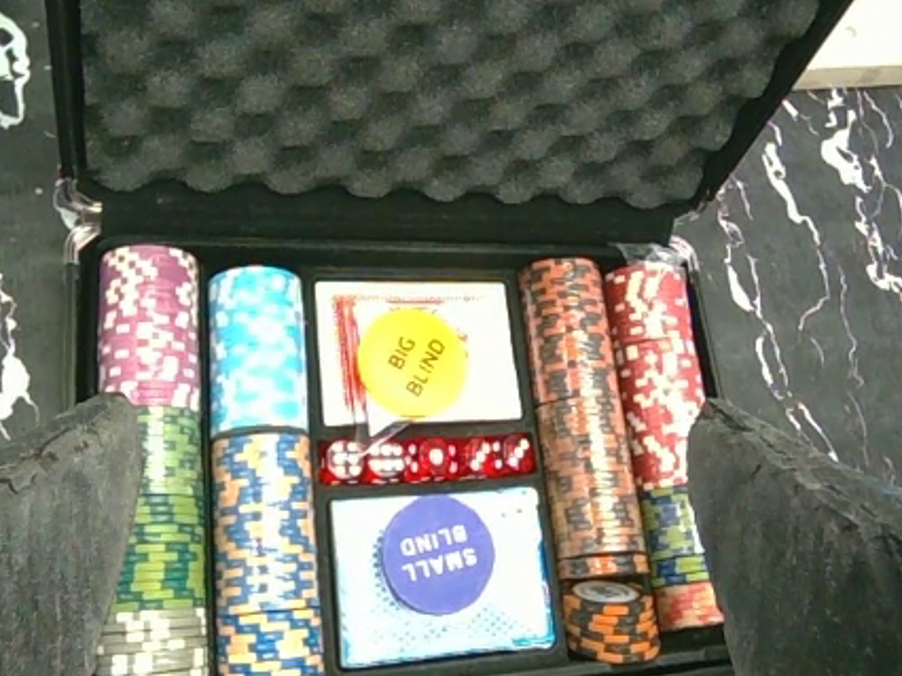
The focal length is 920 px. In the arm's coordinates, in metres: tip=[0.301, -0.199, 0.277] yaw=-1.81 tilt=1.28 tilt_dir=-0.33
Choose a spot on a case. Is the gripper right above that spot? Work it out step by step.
Case: at (445, 15)
Going straight down, the gripper lands at: (246, 569)
Error right in the image ≈ 0.049 m
Error up in the image ≈ 0.192 m
Image right, in the arm's axes = (cos(yaw), sin(yaw)) = (cos(-1.81), sin(-1.81)) = (-0.237, -0.972)
Image up, in the arm's axes = (-sin(yaw), cos(yaw)) = (0.972, -0.237)
Move = error right × image right + error up × image up = 0.049 × (-0.237, -0.972) + 0.192 × (0.972, -0.237) = (0.175, -0.093) m
Target = tip + move = (0.301, -0.199) + (0.175, -0.093) = (0.476, -0.292) m
Distance to move = √(0.175² + (-0.093)²) = 0.198 m
Lined up (within 0.02 m)? 0.198 ≥ 0.02, so no
